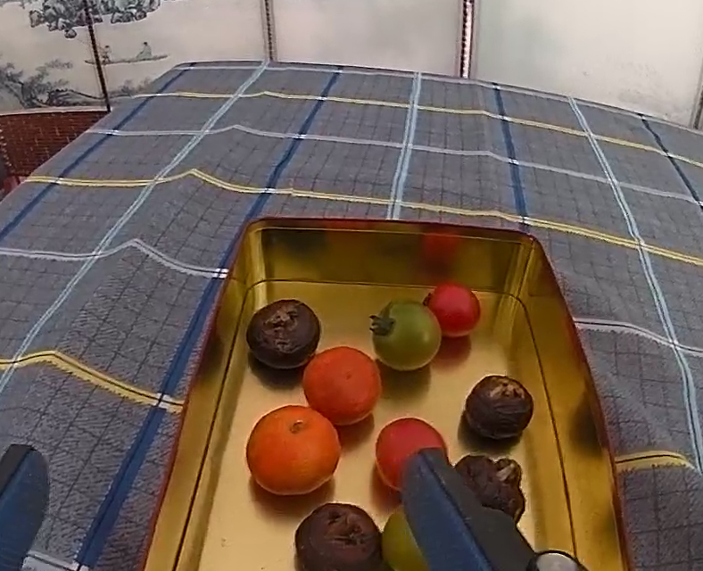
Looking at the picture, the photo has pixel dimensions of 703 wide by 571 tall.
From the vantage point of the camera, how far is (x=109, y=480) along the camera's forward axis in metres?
0.222

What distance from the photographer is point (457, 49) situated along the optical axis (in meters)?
0.969

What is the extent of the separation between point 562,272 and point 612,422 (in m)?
0.131

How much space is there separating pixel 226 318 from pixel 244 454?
0.226 ft

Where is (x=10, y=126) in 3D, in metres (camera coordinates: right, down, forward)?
(-1.066, -0.533, 1.457)

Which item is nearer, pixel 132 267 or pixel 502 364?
pixel 502 364

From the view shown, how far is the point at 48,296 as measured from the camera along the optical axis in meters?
0.327

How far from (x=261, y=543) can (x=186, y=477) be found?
44mm

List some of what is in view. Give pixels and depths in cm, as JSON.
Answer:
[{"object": "grey plaid-cloth tabletop", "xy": [77, 326], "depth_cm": 28.4}]

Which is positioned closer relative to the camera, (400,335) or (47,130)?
(400,335)

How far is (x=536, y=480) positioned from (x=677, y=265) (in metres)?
0.251

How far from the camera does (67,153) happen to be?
0.495 metres

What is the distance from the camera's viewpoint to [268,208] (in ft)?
1.360

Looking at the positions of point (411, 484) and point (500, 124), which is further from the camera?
point (500, 124)

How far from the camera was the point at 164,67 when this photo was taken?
1.278 m

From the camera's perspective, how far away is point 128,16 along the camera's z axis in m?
1.193

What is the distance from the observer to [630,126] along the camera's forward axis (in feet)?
1.993

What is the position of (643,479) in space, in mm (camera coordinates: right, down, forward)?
(151, 91, 233)
